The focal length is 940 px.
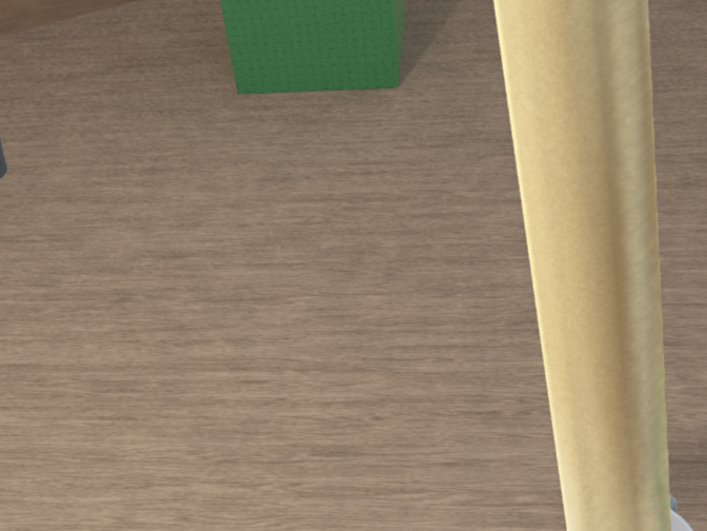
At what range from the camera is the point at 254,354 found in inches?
76.07

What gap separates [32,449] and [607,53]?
67.89 inches

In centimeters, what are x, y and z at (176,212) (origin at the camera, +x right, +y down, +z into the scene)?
(-44.3, -13.3, 234.4)

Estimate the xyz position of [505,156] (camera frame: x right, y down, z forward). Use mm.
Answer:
(388, -278, 2406)

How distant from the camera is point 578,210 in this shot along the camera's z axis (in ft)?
0.933

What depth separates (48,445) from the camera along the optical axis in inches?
70.51

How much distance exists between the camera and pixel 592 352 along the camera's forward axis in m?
0.316

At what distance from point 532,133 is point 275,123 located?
2395 millimetres

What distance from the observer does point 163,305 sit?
207.6cm

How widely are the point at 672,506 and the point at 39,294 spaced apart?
5.698 ft

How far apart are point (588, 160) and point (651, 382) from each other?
96mm

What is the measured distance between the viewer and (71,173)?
252.6 centimetres

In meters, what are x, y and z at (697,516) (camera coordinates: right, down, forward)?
(0.565, 0.412, 1.552)

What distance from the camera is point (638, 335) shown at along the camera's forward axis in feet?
1.029

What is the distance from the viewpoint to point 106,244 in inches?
89.16

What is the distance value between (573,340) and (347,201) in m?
2.008

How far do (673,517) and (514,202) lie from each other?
64.05 inches

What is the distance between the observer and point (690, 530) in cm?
65.5
